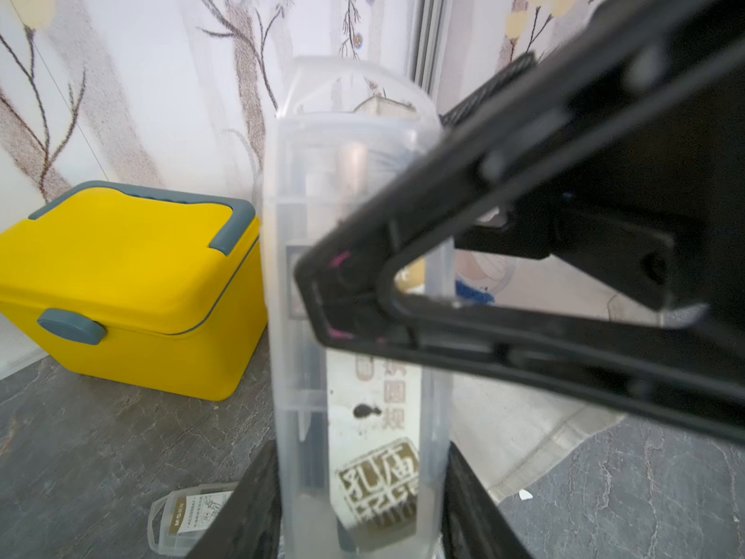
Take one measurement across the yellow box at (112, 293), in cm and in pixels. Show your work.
Real span ≈ 19.0 cm
Opposite edges: (96, 375), (134, 186)
Span in pixels = sqrt((134 - 96)^2 + (375 - 186)^2) = 193 px
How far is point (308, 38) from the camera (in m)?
0.47
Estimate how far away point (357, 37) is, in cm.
53.2
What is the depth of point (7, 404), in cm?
32.3
